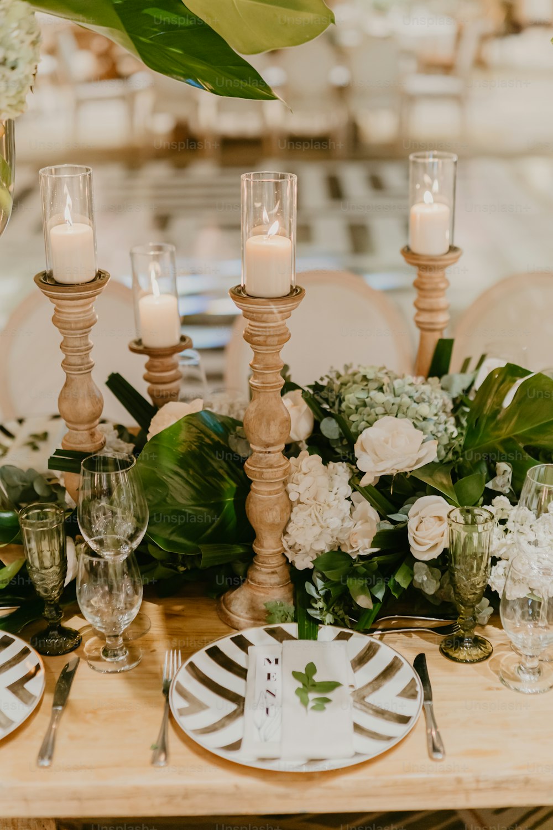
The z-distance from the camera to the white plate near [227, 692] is 1.48 m.
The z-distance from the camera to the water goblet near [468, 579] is 1.52 m.
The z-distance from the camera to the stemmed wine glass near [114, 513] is 1.55 m.
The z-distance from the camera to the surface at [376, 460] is 1.61 m.
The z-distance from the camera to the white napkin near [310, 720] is 1.44 m.
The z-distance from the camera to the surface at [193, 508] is 1.65 m.
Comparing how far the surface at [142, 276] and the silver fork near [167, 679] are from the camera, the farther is the surface at [142, 276].
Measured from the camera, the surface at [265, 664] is 1.52 m away.
